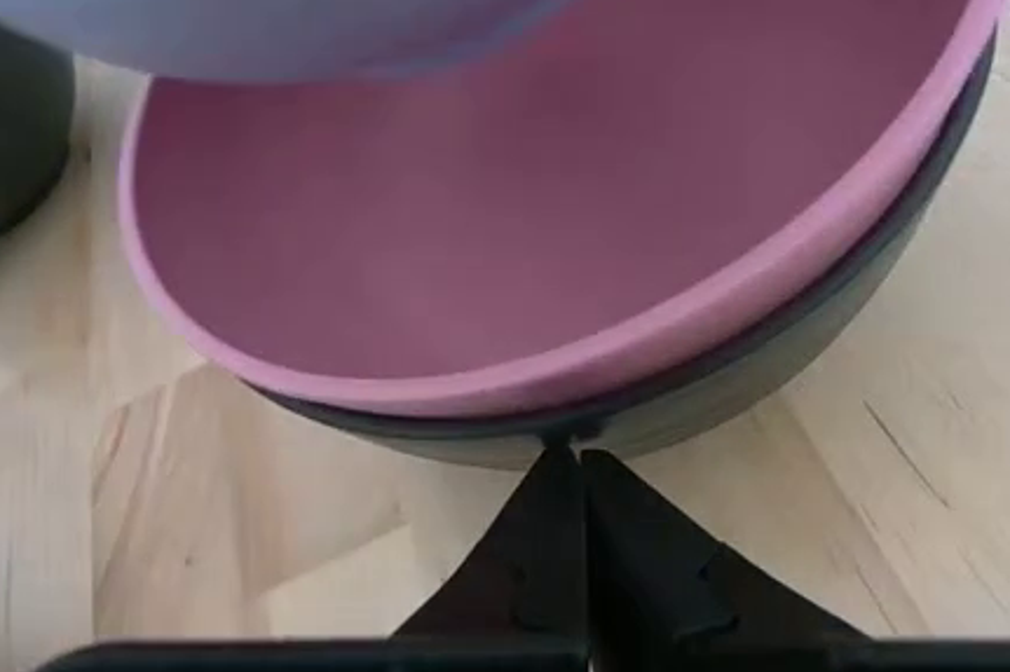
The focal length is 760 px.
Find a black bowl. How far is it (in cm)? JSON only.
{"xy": [640, 417], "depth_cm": 10.3}
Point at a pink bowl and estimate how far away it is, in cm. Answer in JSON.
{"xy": [462, 242], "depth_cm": 17.0}
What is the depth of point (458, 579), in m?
0.07
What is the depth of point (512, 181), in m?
0.17
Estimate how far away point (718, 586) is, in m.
0.07
